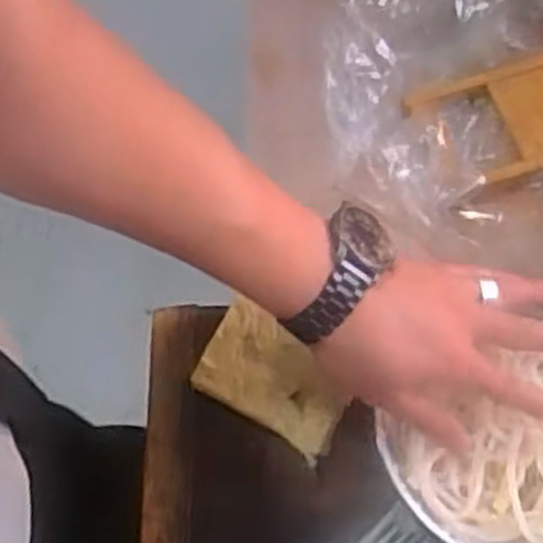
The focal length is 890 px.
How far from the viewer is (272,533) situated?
2.047 feet

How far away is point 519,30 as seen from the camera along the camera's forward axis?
791mm

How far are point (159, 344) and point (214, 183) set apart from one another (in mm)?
271

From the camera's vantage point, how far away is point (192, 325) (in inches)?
27.14

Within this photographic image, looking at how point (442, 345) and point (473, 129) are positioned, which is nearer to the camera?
point (442, 345)

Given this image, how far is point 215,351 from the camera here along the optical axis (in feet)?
2.109

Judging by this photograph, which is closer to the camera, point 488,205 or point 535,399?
point 535,399

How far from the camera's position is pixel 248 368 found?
0.639 metres

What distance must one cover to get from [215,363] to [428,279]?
0.181 meters

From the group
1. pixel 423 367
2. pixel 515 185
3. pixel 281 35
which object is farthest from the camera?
pixel 281 35

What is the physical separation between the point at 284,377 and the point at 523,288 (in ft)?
0.598

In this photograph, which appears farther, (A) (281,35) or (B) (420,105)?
(A) (281,35)

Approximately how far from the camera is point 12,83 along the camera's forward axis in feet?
1.242

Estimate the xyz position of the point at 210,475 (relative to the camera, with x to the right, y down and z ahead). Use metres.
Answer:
(-0.043, 0.145, 0.646)

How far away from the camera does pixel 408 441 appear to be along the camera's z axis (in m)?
0.581

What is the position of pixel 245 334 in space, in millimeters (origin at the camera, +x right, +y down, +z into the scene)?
(-18, 45, 648)

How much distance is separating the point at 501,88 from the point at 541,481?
35.1cm

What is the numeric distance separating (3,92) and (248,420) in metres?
0.337

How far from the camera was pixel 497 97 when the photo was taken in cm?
76.6

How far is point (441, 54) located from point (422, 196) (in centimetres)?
18.0

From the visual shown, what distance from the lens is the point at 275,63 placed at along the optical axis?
2.898 ft

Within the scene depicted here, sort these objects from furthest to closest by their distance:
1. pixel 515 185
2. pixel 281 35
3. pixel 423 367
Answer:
pixel 281 35, pixel 515 185, pixel 423 367

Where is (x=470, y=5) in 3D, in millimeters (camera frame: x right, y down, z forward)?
(168, -224, 737)
